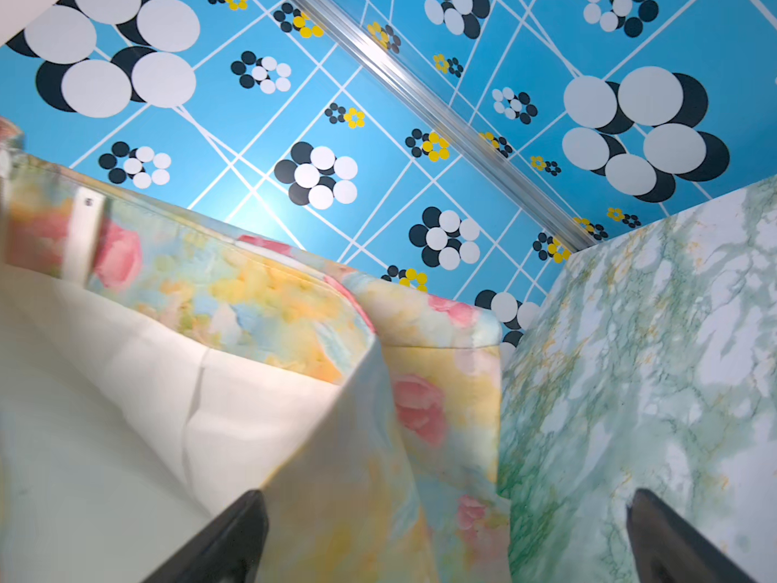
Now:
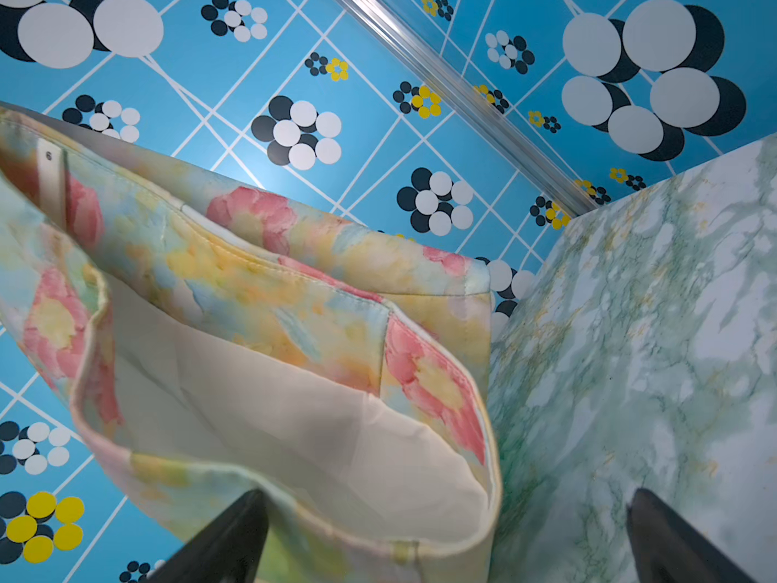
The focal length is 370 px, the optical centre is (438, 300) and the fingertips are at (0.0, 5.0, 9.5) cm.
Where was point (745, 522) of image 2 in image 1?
[756, 528]
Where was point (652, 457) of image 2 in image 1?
[668, 475]
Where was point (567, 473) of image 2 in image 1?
[586, 494]
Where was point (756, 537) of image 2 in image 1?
[766, 541]
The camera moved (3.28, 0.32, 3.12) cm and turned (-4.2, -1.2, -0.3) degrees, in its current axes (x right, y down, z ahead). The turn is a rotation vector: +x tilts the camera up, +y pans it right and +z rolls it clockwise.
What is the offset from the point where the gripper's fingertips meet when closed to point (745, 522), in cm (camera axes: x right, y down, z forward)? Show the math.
Match in image 1: (756, 528)
Lens distortion: small
With the camera's turn undone = (756, 528) rotated by (4.2, 1.2, 0.3) degrees = (755, 497)
Parallax in y = 497 - 522 = -25 px
Pixels from centre = 497 - 300 = 197 px
Depth = (focal length * move down - pixels from centre * move ahead) / parallax = (370 * 0.32 - 197 * 3.12) / (-25) = (118.4 - 614.64) / (-25) = -496.24 / (-25) = 19.8 cm
Right of the camera ≈ 16.3 cm
Down from the camera ≈ 11.1 cm
Offset = (right, down, depth) - fingertips = (16.3, 11.1, 19.8) - (0.0, 5.0, 9.5) = (16.3, 6.1, 10.3) cm
Between the fingers? no
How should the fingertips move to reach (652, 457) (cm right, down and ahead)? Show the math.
Match in image 1: (668, 475)
Lens distortion: small
With the camera's turn undone = (668, 475) rotated by (4.2, 1.2, 0.3) degrees = (671, 446)
Parallax in x = 671 - 652 = 19 px
Pixels from centre = 671 - 438 = 233 px
Depth = (focal length * move right - pixels from centre * move ahead) / parallax = (370 * 3.28 - 233 * 3.12) / 19 = (1213.6 - 726.96) / 19 = 486.64 / 19 = 25.6 cm
Right of the camera ≈ 14.7 cm
Down from the camera ≈ 10.3 cm
Offset = (right, down, depth) - fingertips = (14.7, 10.3, 25.6) - (0.0, 5.0, 9.5) = (14.7, 5.3, 16.1) cm
Between the fingers? no
